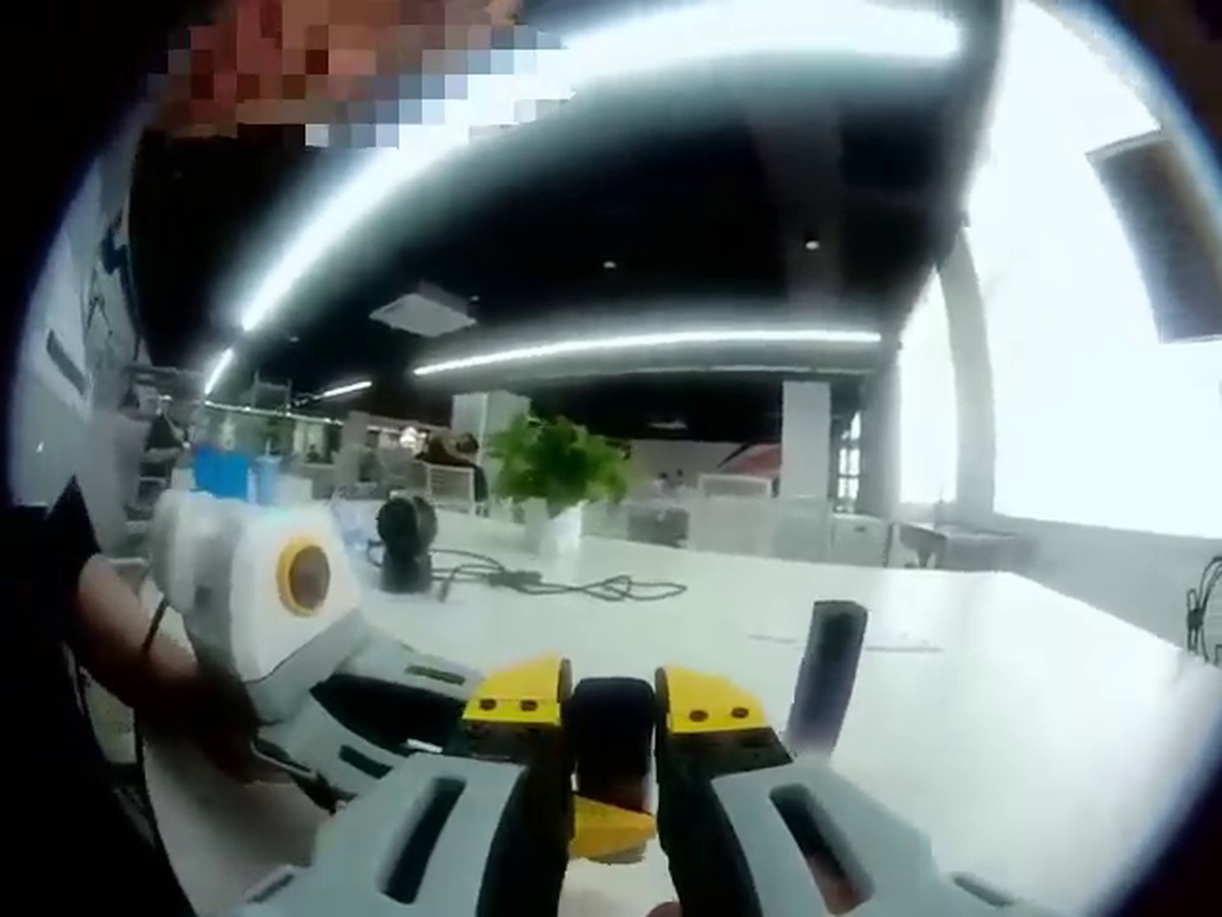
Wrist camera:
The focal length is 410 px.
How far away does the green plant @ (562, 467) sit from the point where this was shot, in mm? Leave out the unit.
863

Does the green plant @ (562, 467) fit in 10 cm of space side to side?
No

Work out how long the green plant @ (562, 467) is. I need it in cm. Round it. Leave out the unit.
31

